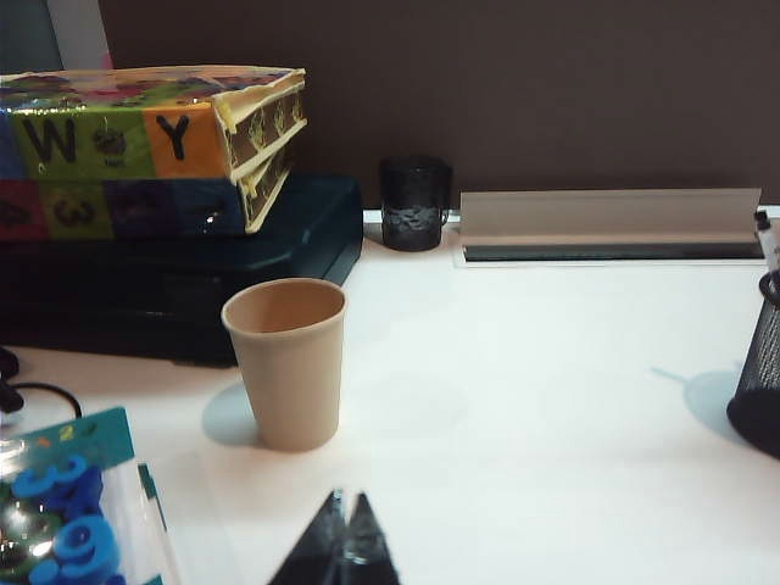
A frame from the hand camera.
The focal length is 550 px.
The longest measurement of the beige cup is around 4.4 in.
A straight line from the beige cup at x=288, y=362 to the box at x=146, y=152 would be 8.0 in long.
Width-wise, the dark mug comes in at 3.3 in.
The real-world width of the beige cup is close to 2.4 in.
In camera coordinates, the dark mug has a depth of 25.3 in.
